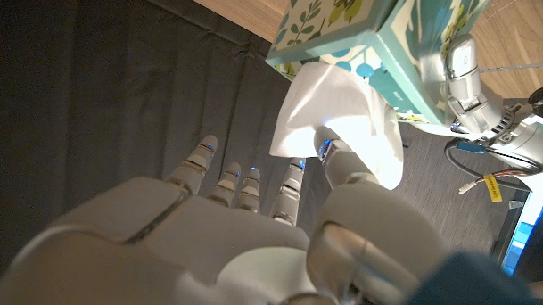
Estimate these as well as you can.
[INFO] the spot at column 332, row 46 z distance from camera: 4.2 inches
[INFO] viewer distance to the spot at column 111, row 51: 20.0 inches
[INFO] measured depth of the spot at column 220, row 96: 25.2 inches
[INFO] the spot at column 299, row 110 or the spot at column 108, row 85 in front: the spot at column 299, row 110
